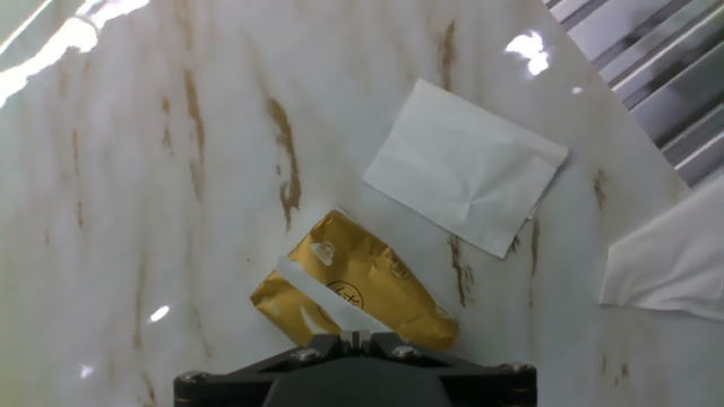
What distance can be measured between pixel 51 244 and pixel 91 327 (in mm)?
79

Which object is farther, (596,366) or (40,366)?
(40,366)

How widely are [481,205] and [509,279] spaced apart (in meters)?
0.07

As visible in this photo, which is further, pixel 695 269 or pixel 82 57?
pixel 82 57

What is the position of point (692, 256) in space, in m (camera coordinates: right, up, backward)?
(0.252, -0.044, -0.394)

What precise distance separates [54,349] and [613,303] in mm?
470

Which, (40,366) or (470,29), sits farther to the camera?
(40,366)

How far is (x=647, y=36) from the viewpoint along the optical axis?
397mm

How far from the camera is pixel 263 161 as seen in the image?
1.390 feet

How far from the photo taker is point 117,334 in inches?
17.34

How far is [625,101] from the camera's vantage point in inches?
15.77

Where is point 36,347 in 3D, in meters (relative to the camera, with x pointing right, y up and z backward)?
(-0.286, -0.130, -0.447)

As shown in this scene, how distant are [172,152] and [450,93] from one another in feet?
0.77

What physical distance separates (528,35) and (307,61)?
0.581 feet

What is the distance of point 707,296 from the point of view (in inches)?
15.63

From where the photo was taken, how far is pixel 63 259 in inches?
17.36

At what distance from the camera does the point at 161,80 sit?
427 mm

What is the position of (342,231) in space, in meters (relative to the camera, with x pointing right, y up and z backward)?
(-0.017, -0.024, -0.380)

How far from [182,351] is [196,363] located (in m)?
0.02

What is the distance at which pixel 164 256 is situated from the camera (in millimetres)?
434

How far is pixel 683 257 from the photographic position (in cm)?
39.5
